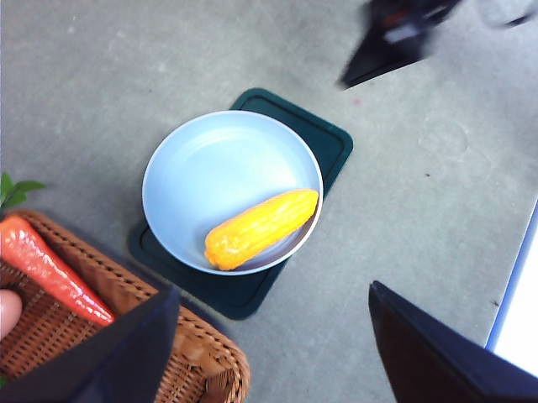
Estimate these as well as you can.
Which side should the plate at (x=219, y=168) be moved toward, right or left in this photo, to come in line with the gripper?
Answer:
Right.
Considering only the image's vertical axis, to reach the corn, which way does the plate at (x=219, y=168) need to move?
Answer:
Down.
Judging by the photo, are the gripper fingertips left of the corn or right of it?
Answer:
Right.
